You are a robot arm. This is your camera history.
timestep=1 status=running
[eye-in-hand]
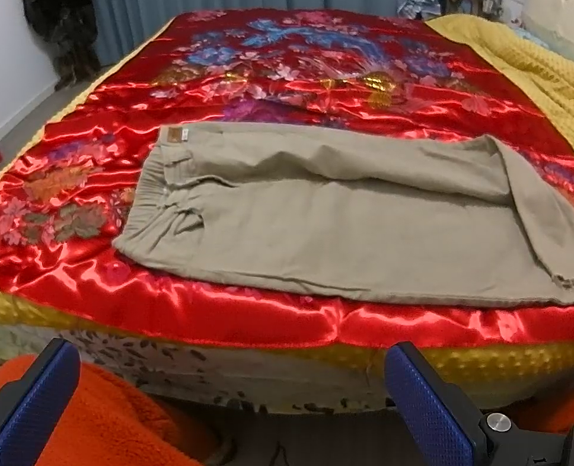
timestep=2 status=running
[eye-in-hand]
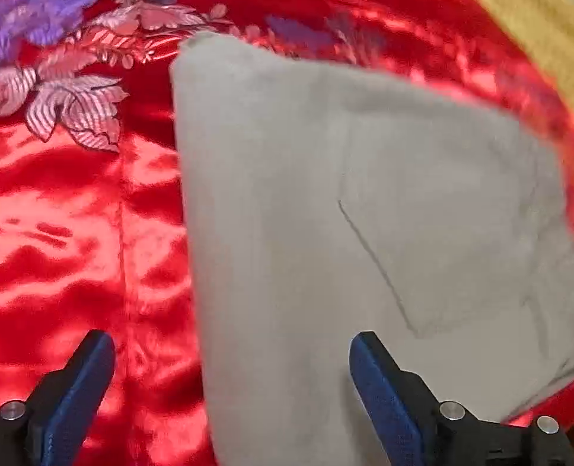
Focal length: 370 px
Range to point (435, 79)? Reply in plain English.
Around 32.5cm.
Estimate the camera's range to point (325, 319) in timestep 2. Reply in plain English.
Somewhere near 15.2cm.
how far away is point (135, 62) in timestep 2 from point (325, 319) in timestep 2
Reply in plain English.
Looks like 20.7cm.
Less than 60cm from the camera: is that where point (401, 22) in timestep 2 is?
yes
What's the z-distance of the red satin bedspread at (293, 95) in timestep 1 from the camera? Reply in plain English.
It's about 67.9cm away.
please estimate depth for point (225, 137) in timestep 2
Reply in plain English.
Looks like 17.6cm.
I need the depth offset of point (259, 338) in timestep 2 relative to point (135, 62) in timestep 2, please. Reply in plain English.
That's about -7.9cm.
